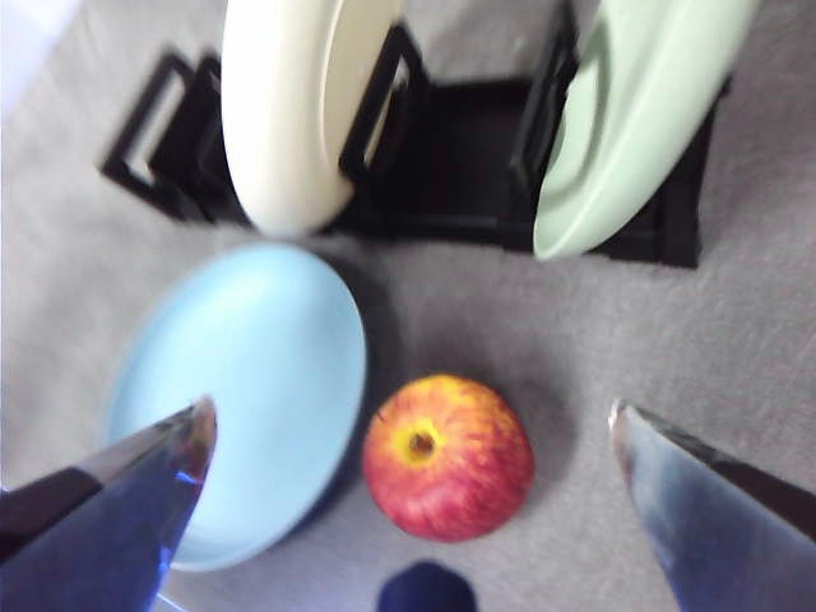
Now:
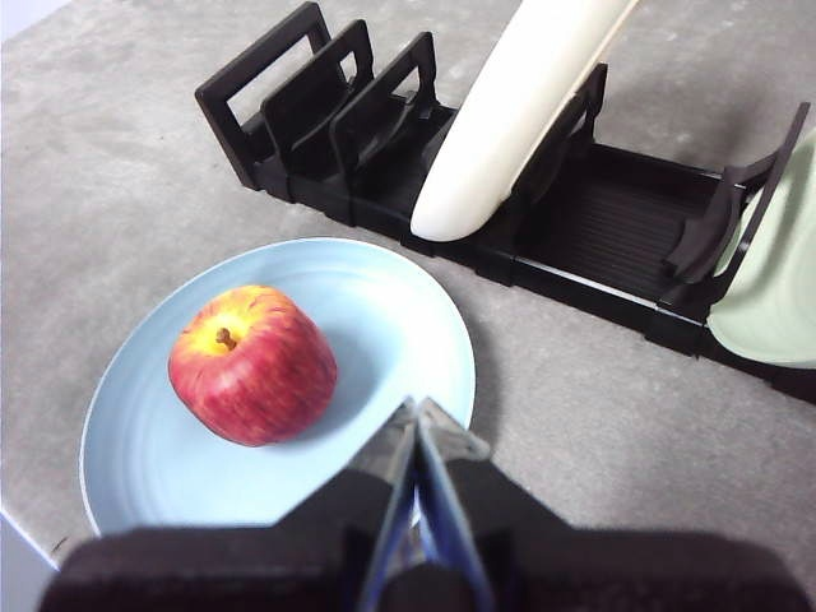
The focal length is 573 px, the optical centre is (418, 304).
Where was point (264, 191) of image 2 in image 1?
[192, 222]
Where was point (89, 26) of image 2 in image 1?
[26, 118]
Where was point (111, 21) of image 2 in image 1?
[41, 106]
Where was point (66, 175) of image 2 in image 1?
[45, 262]
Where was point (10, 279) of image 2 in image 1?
[31, 364]
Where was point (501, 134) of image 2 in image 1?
[269, 152]
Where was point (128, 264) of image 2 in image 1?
[108, 322]
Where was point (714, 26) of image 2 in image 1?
out of view
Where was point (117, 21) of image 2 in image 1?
[46, 104]
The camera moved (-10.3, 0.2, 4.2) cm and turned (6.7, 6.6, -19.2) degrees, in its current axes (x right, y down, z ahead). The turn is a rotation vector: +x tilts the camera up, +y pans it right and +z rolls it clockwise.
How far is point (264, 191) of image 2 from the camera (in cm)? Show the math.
In image 1: (192, 222)
Lens distortion: small
Without the rotation = (192, 222) rotated by (-6.7, -6.6, 19.2) degrees = (148, 203)
Parallax in x = 148 - 264 = -116 px
Pixels from centre = 148 - 418 = -270 px
Depth = (focal length * move right - pixels from centre * move ahead) / parallax = (573 * (-10.3) - (-270) * 4.2) / (-116) = (-5901.9 - (-1134)) / (-116) = -4767.9 / (-116) = 41.1 cm
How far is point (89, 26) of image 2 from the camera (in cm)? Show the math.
In image 1: (26, 118)
Lens distortion: small
Without the rotation = (26, 118) rotated by (-6.7, -6.6, 19.2) degrees = (21, 44)
Parallax in x = 21 - 89 = -68 px
Pixels from centre = 21 - 418 = -397 px
Depth = (focal length * move right - pixels from centre * move ahead) / parallax = (573 * (-10.3) - (-397) * 4.2) / (-68) = (-5901.9 - (-1667.4)) / (-68) = -4234.5 / (-68) = 62.3 cm
